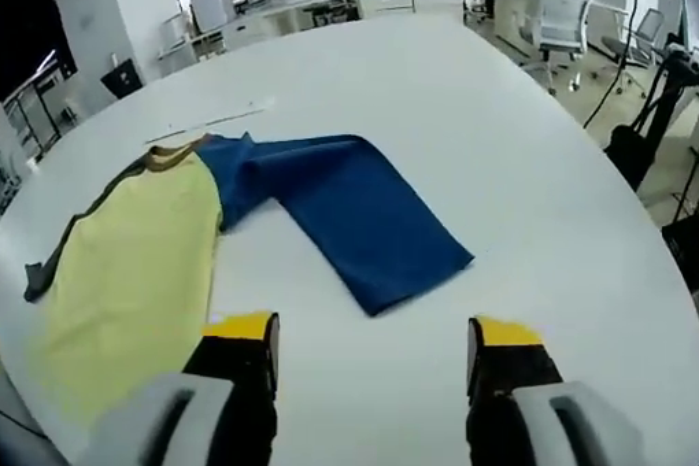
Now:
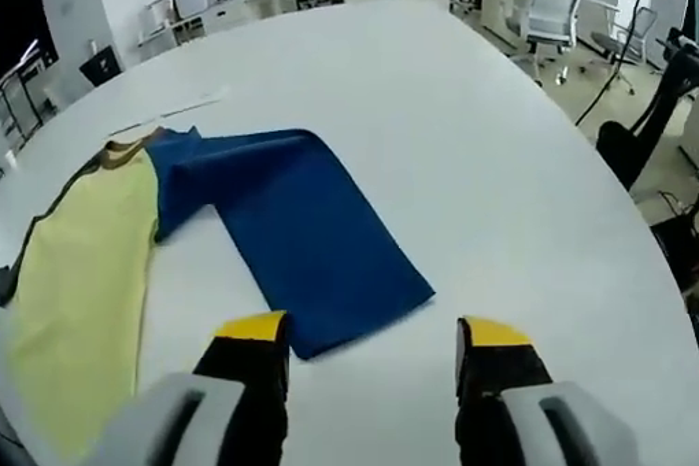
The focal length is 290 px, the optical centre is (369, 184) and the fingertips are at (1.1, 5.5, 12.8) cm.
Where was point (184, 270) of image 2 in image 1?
[252, 254]
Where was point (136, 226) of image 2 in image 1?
[199, 218]
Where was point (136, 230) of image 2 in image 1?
[200, 221]
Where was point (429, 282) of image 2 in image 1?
[469, 251]
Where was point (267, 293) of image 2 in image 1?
[339, 268]
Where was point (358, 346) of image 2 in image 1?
[413, 302]
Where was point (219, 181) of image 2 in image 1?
[282, 178]
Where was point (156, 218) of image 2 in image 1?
[220, 211]
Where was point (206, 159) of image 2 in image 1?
[265, 160]
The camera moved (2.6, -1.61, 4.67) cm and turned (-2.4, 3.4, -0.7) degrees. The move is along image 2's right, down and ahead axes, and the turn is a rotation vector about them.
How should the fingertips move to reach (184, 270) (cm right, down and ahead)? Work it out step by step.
Same point in image 1: (252, 254)
Lens distortion: too large to triangulate
Depth by eye ≈ 18.5 cm
Right of the camera ≈ -14.4 cm
Down from the camera ≈ 6.7 cm
Offset = (right, down, depth) - fingertips = (-14.4, 6.7, 18.5) - (1.1, 5.5, 12.8) = (-15.5, 1.2, 5.7) cm
Would the fingertips close on that exact spot? no
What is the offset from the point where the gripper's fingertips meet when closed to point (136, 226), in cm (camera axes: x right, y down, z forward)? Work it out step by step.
Same point in image 1: (199, 218)
Lens distortion: too large to triangulate
Depth by eye ≈ 21.1 cm
Right of the camera ≈ -22.5 cm
Down from the camera ≈ 4.1 cm
Offset = (right, down, depth) - fingertips = (-22.5, 4.1, 21.1) - (1.1, 5.5, 12.8) = (-23.6, -1.4, 8.3) cm
Would the fingertips close on that exact spot? no
